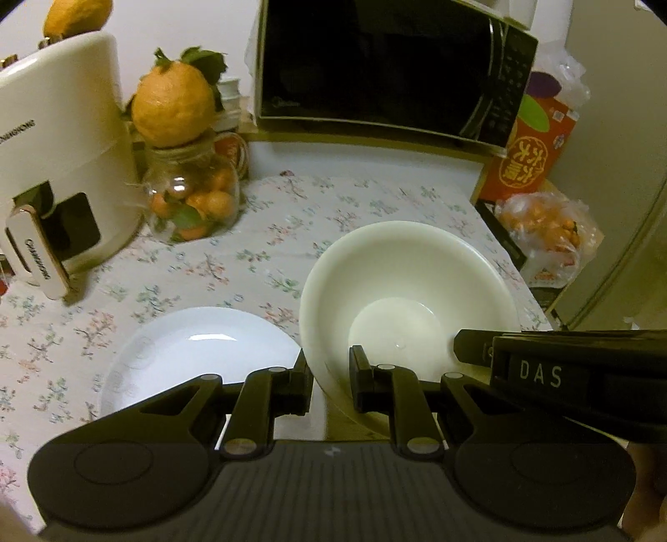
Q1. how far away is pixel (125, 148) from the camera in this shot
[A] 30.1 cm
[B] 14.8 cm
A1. A

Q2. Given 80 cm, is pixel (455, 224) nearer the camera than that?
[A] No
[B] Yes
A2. B

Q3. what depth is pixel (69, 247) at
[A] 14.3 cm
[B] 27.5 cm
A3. B

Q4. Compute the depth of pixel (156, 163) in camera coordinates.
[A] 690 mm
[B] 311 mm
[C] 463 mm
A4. B

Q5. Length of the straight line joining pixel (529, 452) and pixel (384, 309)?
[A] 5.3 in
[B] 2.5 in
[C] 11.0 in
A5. A

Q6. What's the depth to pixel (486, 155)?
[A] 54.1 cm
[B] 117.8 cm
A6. A

